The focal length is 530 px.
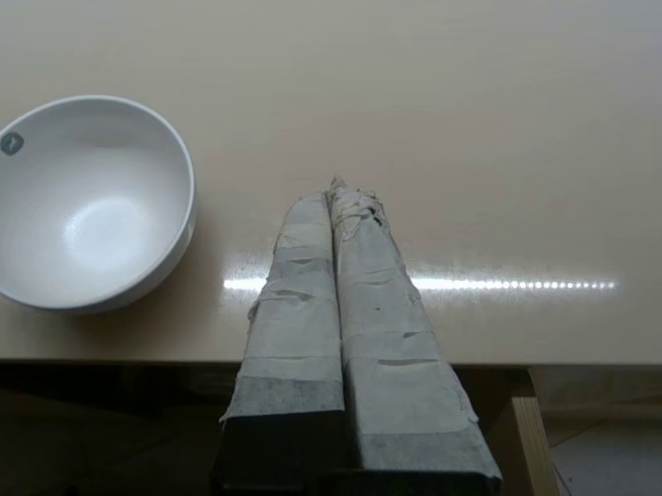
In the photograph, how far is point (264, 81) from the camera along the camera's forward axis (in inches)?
13.92

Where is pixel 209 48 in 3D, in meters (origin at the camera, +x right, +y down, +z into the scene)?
(-0.085, -0.140, 0.359)

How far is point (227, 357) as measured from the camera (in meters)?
0.288

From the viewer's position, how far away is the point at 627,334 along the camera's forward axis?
1.019 ft

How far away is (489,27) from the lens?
0.384 meters

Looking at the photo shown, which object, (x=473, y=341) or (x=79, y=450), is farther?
(x=79, y=450)

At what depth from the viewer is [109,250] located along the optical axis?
29.2cm

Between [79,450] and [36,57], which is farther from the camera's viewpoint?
[79,450]

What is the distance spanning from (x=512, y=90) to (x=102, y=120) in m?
0.265

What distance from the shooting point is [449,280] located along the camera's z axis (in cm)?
31.5

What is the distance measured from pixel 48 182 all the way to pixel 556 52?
13.62 inches

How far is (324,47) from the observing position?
367 millimetres

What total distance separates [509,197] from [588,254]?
0.185 ft

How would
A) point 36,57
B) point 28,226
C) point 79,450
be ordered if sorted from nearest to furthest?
point 28,226, point 36,57, point 79,450

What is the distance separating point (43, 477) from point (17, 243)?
1.114 metres

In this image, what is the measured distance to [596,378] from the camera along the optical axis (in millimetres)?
315

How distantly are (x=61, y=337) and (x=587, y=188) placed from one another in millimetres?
327

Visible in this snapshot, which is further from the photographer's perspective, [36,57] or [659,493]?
[659,493]

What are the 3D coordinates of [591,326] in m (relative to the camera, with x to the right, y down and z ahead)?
(0.146, 0.044, 0.311)

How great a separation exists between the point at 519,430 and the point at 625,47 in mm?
275

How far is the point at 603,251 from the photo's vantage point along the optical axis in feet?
1.077

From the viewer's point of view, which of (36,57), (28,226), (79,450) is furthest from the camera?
(79,450)

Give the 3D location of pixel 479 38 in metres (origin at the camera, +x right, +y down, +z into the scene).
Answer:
(0.104, -0.149, 0.380)
